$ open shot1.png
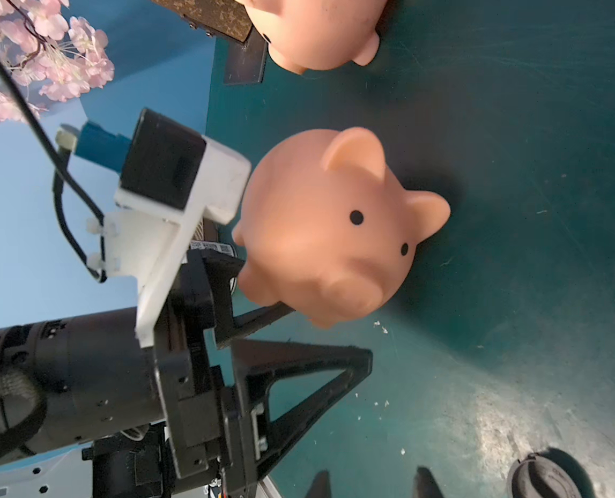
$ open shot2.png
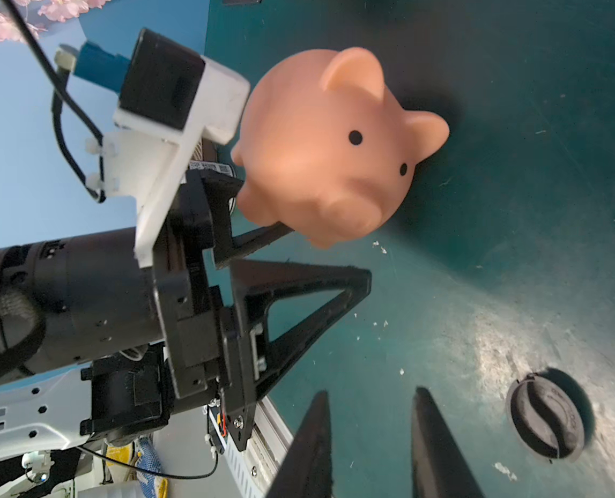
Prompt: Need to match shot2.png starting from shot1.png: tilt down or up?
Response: down

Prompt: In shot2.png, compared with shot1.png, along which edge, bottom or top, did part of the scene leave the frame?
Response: top

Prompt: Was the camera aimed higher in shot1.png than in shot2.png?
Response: yes

